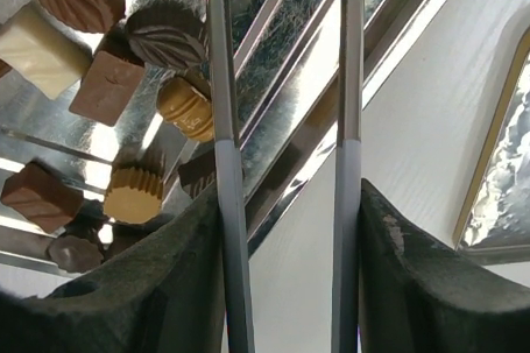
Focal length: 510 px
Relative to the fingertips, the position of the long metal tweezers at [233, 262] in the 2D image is lower.
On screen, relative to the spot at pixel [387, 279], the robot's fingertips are higher.
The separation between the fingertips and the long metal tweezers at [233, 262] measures 3.7 centimeters.
